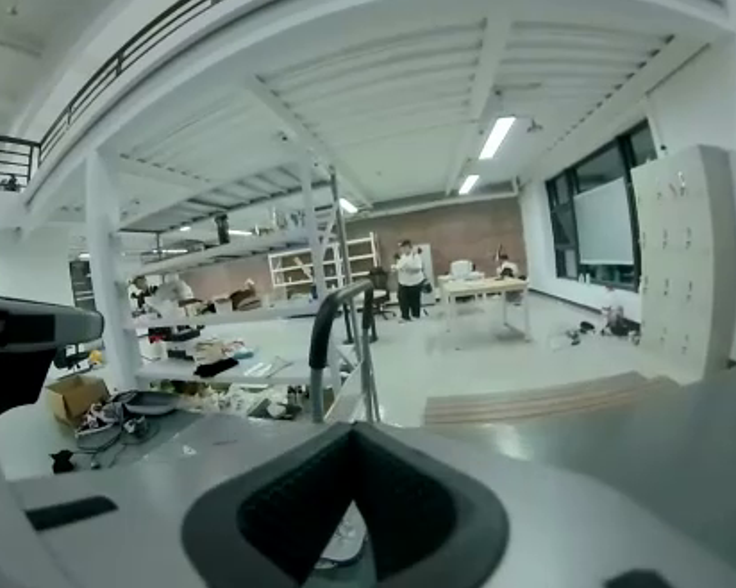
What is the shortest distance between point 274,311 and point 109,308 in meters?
1.68

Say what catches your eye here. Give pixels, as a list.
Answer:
- jug (336, 540)

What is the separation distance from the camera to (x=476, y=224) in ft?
17.72

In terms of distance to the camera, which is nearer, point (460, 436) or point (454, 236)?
point (460, 436)

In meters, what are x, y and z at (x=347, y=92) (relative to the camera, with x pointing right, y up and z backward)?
(-0.178, 1.935, -2.233)

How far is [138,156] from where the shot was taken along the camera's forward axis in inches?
93.30

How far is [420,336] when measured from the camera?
160.87 inches

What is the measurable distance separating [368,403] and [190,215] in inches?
84.79

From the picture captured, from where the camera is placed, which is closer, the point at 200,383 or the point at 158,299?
the point at 158,299

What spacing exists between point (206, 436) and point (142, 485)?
15.63 inches

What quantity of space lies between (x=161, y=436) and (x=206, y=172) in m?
3.48

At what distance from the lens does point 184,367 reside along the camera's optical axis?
6.220 feet

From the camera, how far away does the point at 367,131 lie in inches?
120.89

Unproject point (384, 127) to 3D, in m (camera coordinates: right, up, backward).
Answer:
(0.224, 2.043, -3.023)

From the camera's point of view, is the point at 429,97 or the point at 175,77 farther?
the point at 429,97

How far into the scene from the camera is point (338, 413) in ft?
2.31

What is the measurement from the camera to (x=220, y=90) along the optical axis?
1820mm

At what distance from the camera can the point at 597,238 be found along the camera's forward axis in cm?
368.7
